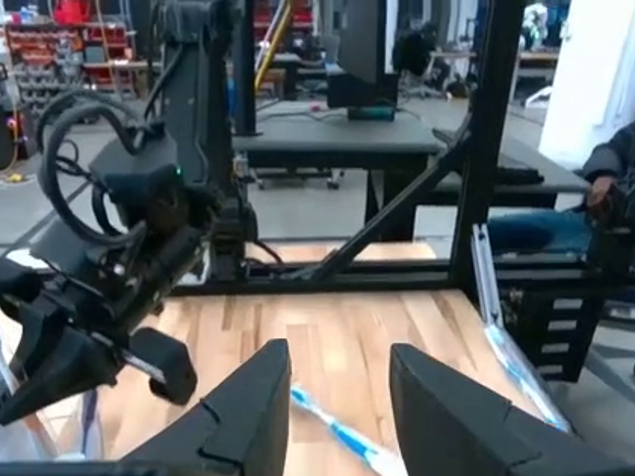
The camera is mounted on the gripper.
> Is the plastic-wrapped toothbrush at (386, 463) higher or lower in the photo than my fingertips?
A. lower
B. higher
A. lower
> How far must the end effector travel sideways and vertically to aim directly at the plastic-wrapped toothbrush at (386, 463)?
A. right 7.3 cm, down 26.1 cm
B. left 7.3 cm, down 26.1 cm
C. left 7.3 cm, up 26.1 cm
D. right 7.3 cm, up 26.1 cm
A. right 7.3 cm, down 26.1 cm
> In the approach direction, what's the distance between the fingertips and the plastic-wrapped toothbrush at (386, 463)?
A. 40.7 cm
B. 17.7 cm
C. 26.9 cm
C. 26.9 cm
